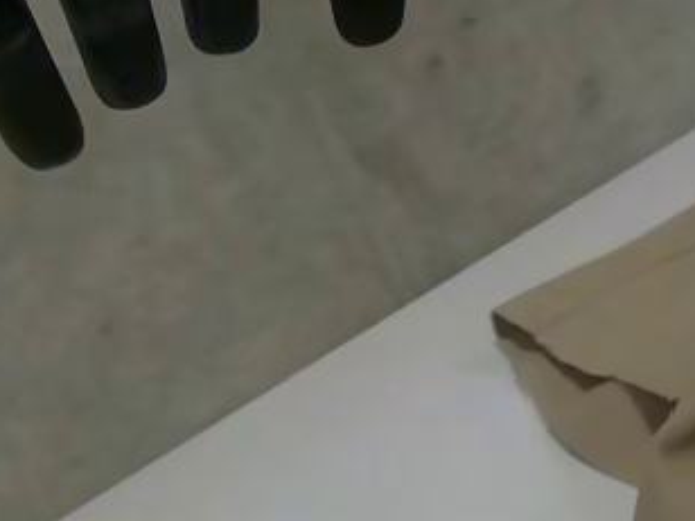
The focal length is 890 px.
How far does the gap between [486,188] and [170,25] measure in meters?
0.26

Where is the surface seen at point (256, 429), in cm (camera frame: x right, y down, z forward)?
(-6.3, 11.8, 61.0)

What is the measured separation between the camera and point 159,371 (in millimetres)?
641

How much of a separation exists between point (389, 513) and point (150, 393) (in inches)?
9.36

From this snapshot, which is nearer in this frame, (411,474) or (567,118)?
(411,474)

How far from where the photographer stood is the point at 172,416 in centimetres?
64.5

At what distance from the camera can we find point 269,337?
0.66 m

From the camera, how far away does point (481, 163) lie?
70.3cm

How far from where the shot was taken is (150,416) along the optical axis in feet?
2.10

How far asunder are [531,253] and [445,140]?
109mm

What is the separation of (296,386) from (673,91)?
0.40 meters

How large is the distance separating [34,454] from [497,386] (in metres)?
0.33

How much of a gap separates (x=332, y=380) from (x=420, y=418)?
10.7 centimetres

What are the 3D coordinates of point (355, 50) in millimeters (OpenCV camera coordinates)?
(6, -152, 668)

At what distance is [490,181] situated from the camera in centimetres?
70.7

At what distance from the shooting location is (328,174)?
2.194 ft

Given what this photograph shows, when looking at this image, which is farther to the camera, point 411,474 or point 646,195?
point 646,195

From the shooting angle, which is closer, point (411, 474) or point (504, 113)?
point (411, 474)

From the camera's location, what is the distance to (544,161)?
720 mm

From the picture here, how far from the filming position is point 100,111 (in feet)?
2.03

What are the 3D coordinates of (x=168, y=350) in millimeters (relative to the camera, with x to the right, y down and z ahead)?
(-129, 66, 642)
